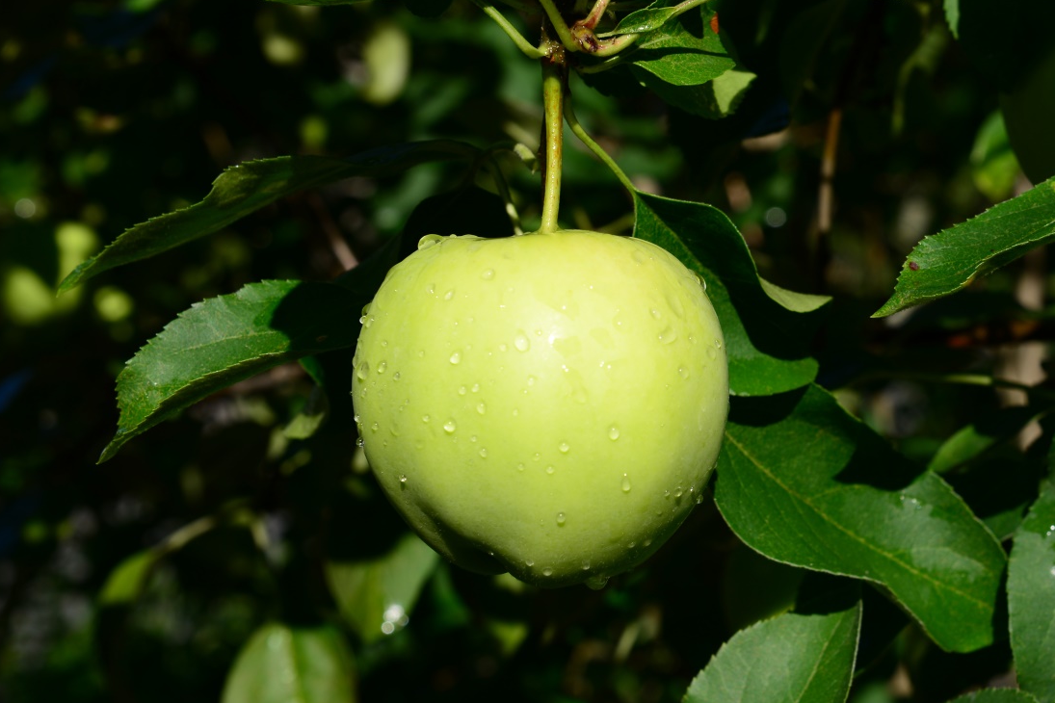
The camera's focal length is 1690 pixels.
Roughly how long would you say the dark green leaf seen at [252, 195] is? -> 3.2 inches
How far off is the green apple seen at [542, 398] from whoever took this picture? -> 11.4 inches
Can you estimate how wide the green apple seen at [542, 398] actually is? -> 2.5 inches
